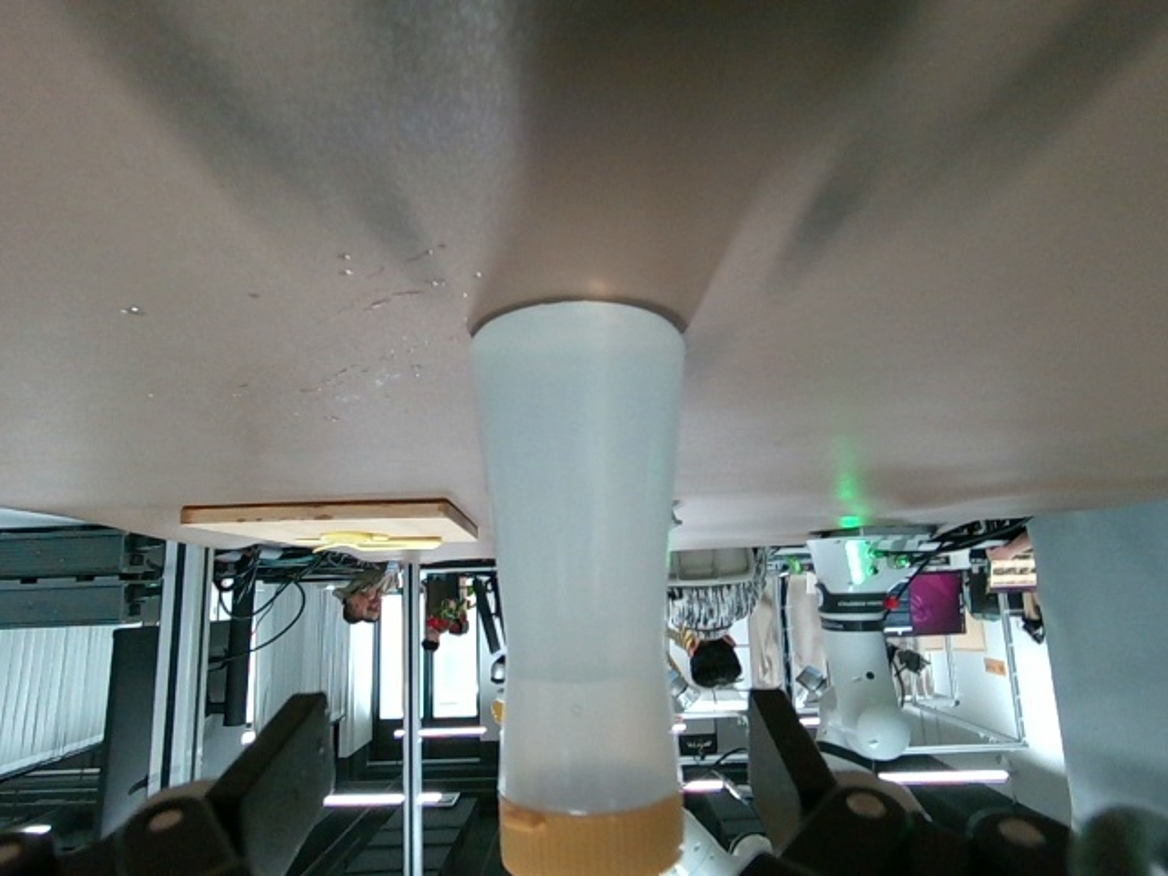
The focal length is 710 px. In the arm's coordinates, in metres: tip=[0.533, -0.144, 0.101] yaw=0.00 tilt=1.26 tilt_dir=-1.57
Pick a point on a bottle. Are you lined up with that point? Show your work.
Bottle: at (583, 603)
Spot straight below the gripper: (538, 266)
Error right in the image ≈ 0.010 m
Error up in the image ≈ -0.029 m
Image right, in the arm's axes = (cos(yaw), sin(yaw)) = (cos(0.00), sin(0.00)) = (1.000, 0.000)
Image up, in the arm's axes = (-sin(yaw), cos(yaw)) = (0.000, 1.000)
Move = error right · image right + error up · image up = 0.010 · (1.000, 0.000) + (-0.029) · (0.000, 1.000) = (0.010, -0.029) m
Target = tip + move = (0.533, -0.144) + (0.010, -0.029) = (0.543, -0.173) m
Distance to move = √(0.010² + (-0.029)²) = 0.031 m
Lined up (within 0.02 m)? 0.031 ≥ 0.02, so no
